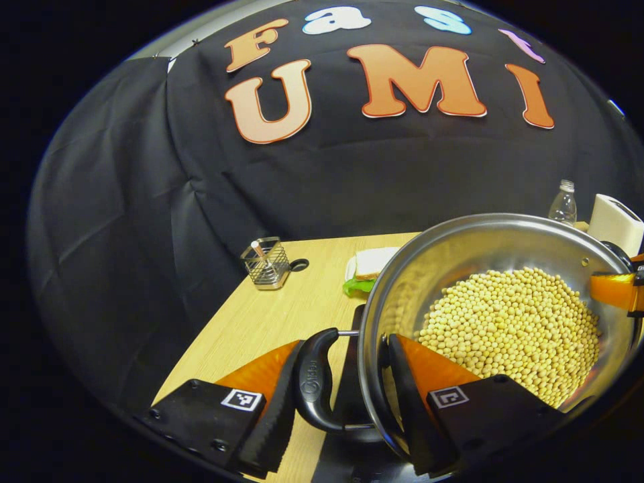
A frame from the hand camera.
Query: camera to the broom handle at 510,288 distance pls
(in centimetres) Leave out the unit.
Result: Not visible
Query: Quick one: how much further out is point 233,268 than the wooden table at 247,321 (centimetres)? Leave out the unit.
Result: 41.9
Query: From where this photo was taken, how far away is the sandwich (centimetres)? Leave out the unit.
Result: 44.5
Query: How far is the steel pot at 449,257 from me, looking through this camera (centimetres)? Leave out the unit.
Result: 18.4
